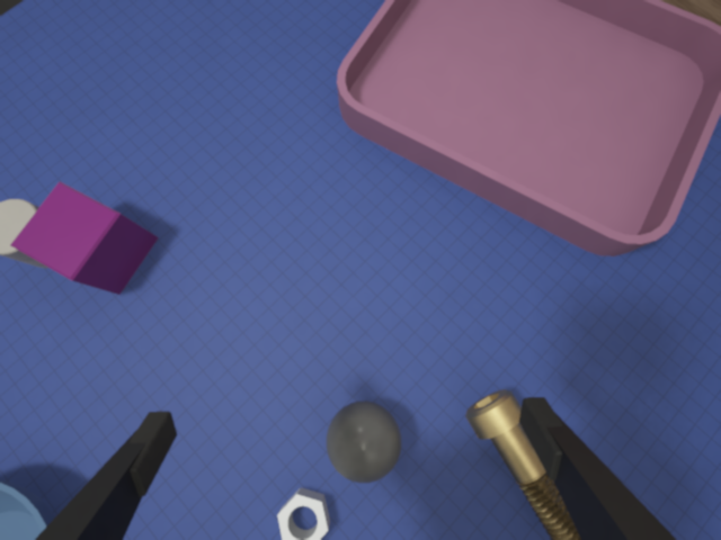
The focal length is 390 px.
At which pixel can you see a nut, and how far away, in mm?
[312,502], 219 mm

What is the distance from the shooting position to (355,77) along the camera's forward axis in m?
0.30

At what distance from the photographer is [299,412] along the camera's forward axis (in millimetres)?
244

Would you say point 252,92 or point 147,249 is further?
point 252,92

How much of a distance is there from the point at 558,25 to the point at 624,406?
11.45 inches

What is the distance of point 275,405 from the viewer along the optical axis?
245mm

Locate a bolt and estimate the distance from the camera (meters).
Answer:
(522, 460), 0.213 meters

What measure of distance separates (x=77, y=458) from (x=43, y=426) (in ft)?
0.10

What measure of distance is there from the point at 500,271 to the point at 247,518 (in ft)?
0.73

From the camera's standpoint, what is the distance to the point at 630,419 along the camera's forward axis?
0.788 feet

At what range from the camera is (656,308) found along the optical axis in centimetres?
25.7

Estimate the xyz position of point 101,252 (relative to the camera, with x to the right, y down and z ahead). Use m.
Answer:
(-0.155, -0.010, 0.231)

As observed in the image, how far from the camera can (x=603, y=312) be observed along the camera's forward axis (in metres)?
0.26

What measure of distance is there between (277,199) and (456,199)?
129 millimetres

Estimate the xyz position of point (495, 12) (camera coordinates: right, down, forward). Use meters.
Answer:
(0.110, -0.210, 0.315)

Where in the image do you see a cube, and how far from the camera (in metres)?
(85, 240), 0.226 metres

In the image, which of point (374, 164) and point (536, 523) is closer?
point (536, 523)

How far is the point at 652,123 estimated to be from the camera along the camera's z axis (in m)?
0.29

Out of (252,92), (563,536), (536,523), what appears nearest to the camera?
(563,536)

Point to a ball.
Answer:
(363, 441)

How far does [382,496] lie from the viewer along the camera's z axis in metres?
0.23

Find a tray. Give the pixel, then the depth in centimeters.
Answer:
(545, 106), 29.3 centimeters
